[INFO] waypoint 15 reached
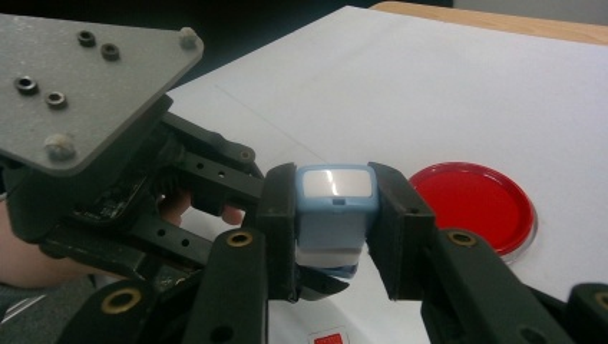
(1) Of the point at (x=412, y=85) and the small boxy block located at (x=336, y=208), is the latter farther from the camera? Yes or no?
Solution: no
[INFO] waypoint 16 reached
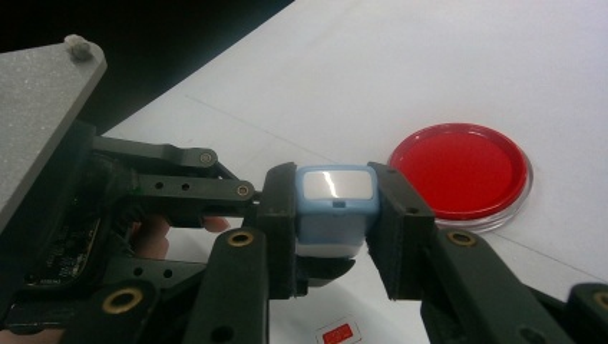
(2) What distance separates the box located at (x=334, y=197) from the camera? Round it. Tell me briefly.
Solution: Maybe 8 centimeters.
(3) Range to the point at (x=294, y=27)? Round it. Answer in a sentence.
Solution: Its depth is about 45 centimeters.
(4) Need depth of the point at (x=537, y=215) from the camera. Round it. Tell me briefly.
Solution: About 17 centimeters.
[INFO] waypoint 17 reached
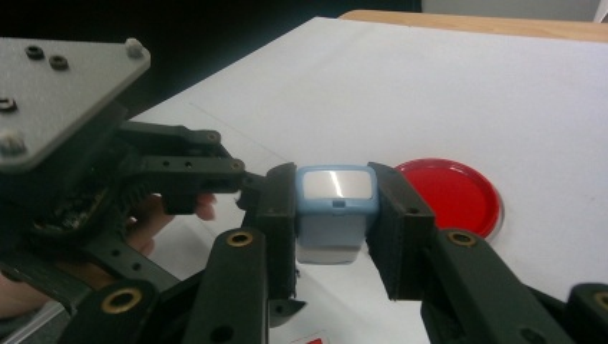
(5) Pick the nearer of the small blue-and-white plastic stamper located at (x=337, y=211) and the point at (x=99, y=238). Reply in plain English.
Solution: The small blue-and-white plastic stamper located at (x=337, y=211), by the look of it.
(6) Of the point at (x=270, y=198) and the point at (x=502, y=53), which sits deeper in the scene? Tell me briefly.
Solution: Looks like the point at (x=502, y=53).
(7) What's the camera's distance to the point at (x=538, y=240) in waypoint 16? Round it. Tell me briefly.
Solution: 16 centimeters.
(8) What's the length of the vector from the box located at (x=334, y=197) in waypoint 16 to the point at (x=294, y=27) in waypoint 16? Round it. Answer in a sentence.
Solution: I'd say 43 centimeters.
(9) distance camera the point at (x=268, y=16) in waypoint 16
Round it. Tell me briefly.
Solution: Roughly 55 centimeters.
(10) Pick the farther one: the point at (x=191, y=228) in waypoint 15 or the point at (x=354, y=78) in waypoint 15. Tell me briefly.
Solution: The point at (x=354, y=78) in waypoint 15.
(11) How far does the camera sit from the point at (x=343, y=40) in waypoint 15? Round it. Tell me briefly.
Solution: Looks like 45 centimeters.
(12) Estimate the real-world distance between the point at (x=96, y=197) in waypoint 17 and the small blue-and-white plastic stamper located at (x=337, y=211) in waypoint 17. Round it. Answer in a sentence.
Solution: It comes to 10 centimeters.
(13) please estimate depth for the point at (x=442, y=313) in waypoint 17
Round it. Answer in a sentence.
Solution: It's roughly 7 centimeters from the lens.
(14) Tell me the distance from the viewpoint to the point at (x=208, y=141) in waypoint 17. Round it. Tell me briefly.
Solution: Approximately 16 centimeters.
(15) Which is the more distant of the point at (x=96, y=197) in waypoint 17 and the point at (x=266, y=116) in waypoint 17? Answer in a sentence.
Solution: The point at (x=266, y=116) in waypoint 17 sits farther back.
